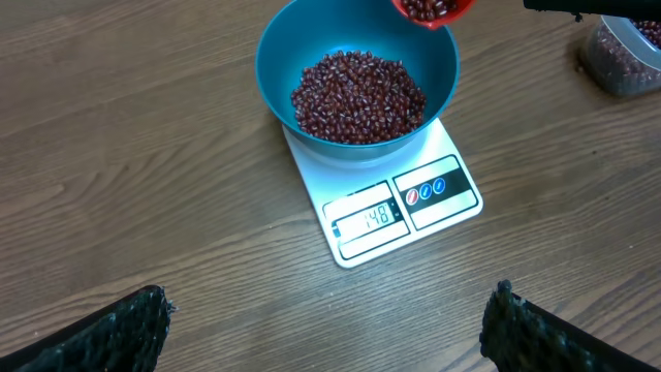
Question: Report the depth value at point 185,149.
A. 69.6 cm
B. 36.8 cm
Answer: B.

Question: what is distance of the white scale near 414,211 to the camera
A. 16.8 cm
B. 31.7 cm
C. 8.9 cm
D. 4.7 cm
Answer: B.

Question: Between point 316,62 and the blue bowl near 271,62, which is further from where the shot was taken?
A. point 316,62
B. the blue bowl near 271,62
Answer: A.

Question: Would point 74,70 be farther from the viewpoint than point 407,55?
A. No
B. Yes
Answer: B.

